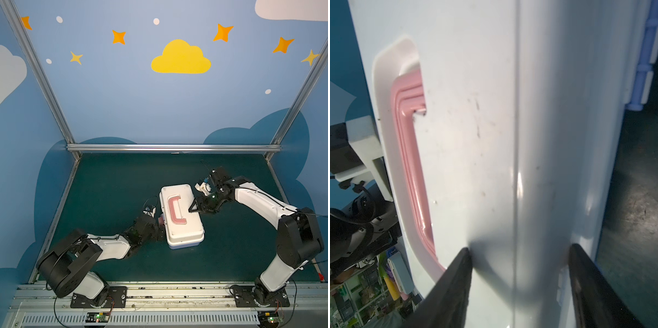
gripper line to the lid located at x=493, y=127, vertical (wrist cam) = Up by 6.8cm.
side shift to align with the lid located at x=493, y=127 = Left by 0.6cm.
